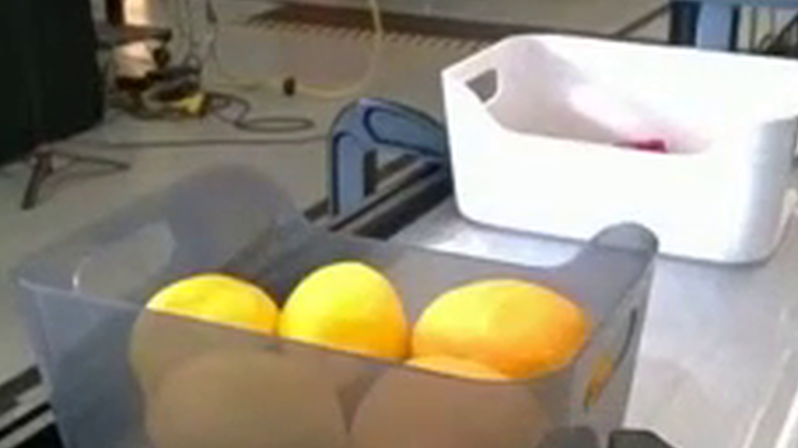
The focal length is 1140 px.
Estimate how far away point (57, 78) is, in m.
3.475
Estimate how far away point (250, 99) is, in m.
3.899
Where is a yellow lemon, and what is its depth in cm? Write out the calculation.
Position in the image: (341, 313)
Edges: (291, 295), (405, 317)
Span in pixels = sqrt((405 - 291)^2 + (317 - 295)^2) = 116 px
Physical span: about 4.4 cm
Distance = focal length * physical span / span in pixels = 1140 * 4.4 / 116 = 43.2 cm
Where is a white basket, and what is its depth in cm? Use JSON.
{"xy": [558, 99], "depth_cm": 72.2}
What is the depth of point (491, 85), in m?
0.688
